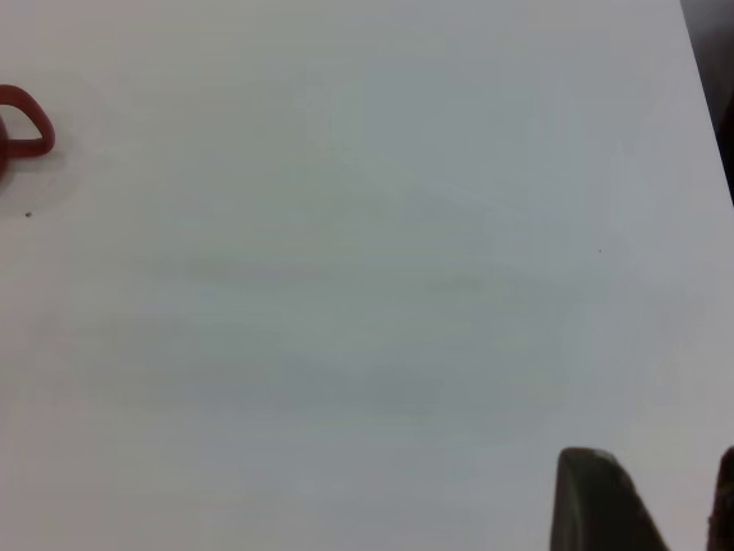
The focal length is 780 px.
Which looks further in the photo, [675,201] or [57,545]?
[675,201]

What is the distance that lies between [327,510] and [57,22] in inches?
17.69

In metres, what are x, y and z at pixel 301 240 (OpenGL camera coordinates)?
(-0.046, 0.025, -0.544)

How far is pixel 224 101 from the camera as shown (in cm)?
60.5

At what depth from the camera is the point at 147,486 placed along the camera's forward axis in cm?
45.1

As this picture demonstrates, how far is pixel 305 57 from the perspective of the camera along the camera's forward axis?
25.00 inches

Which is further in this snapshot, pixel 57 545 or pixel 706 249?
pixel 706 249

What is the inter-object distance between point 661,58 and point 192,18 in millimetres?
389

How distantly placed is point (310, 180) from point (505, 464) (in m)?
0.244

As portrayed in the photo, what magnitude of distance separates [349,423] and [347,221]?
0.497ft

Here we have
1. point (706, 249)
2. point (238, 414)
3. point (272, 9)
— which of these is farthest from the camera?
point (272, 9)

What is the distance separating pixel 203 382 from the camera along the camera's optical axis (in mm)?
486

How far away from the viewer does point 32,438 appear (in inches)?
18.15

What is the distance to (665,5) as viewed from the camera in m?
0.692

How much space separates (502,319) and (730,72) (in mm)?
515

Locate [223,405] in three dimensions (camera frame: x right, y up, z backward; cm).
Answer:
(-8.8, -8.0, -47.9)

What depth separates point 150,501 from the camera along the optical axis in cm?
44.6

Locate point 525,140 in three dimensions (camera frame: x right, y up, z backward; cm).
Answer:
(12.2, 10.4, -60.4)

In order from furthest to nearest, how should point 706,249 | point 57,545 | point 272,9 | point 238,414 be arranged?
point 272,9, point 706,249, point 238,414, point 57,545

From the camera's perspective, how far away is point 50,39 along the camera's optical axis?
24.59 inches

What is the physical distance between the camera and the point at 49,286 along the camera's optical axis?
51.3cm

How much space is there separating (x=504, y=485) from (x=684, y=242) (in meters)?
0.229

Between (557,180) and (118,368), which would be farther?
(557,180)
